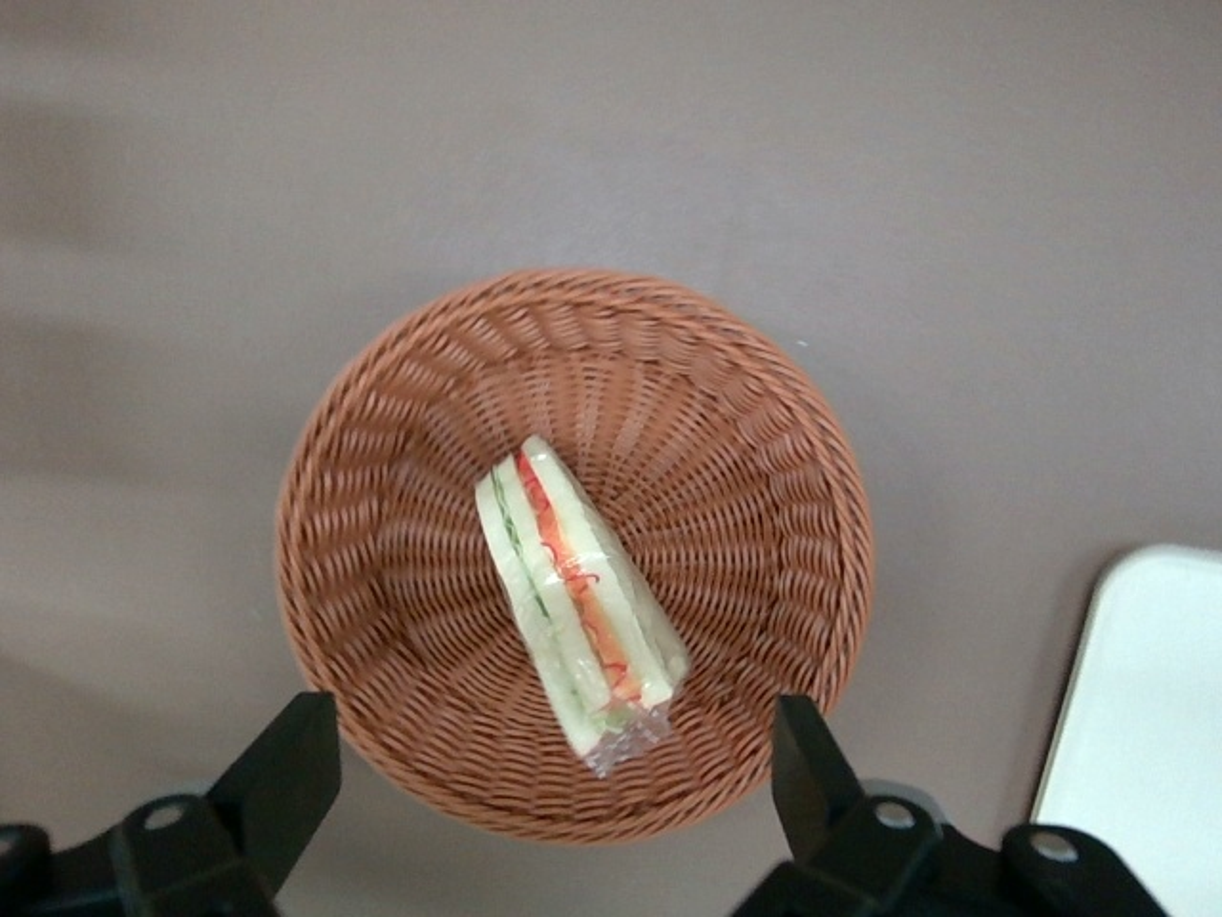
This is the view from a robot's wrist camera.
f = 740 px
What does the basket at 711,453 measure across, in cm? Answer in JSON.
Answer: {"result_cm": 28.9}
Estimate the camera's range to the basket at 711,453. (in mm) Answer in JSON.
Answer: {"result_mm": 391}
